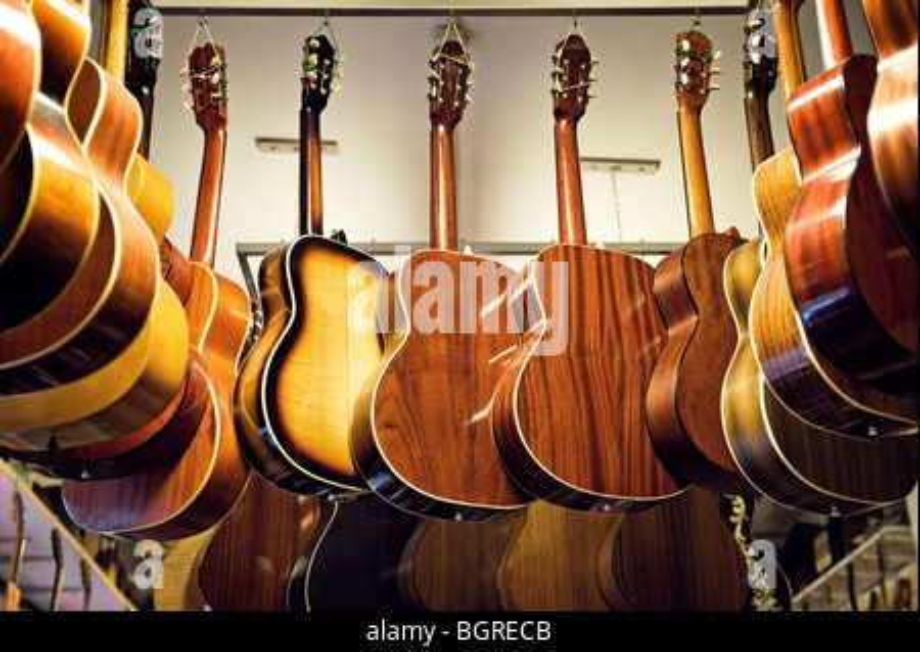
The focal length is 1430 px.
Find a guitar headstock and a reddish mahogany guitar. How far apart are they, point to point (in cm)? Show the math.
Guitar headstock: at (448, 82), depth ≈ 315.9 cm
Reddish mahogany guitar: at (581, 348), depth ≈ 270.5 cm
Offset in the image plane ≈ 63.5 cm
Depth offset = 315.9 − 270.5 = 45.4 cm
Total distance = √(offset in the image plane² + depth offset²) = √(63.5² + 45.4²) = 78.1 cm
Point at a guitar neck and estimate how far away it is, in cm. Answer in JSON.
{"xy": [209, 197], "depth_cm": 306.4}
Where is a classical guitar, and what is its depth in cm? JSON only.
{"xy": [219, 356], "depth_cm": 286.7}
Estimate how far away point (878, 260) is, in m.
2.000
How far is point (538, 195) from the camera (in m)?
3.877
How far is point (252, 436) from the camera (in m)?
2.632
